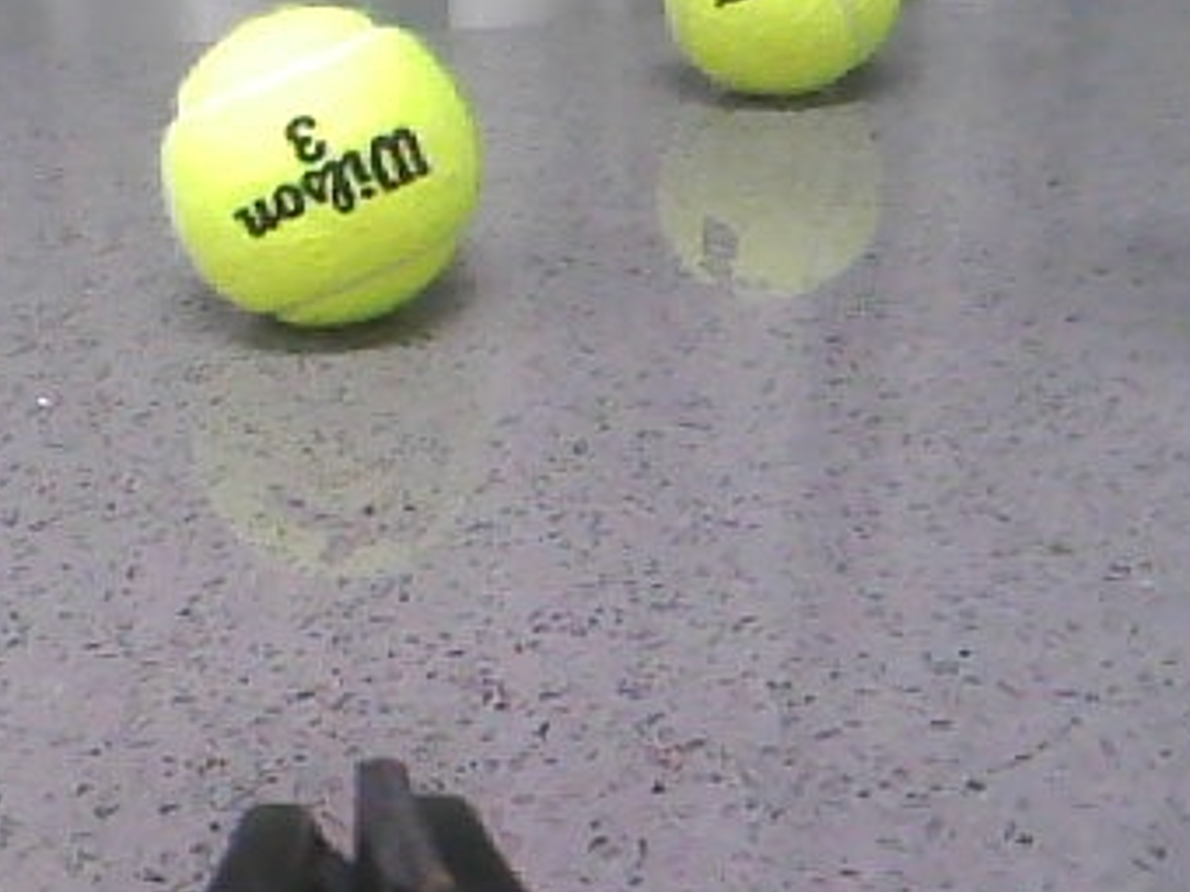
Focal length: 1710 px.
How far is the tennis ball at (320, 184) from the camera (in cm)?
35.8
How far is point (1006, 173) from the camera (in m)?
0.446
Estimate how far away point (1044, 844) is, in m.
0.217
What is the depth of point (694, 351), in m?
0.359
